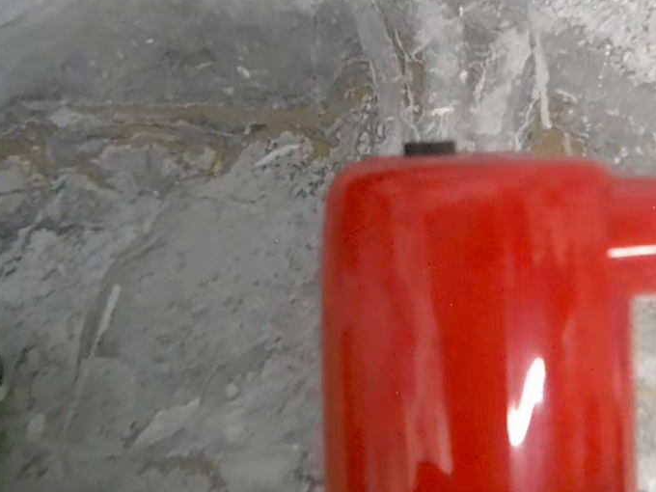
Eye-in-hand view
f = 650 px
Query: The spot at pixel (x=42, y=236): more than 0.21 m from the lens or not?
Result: no
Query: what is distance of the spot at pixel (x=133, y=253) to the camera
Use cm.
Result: 16 cm
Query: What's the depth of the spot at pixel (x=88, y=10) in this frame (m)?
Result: 0.16 m
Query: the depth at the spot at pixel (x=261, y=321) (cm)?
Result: 15 cm
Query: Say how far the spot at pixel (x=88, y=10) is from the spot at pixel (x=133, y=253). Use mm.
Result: 53 mm
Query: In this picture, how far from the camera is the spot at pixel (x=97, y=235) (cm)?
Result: 16 cm
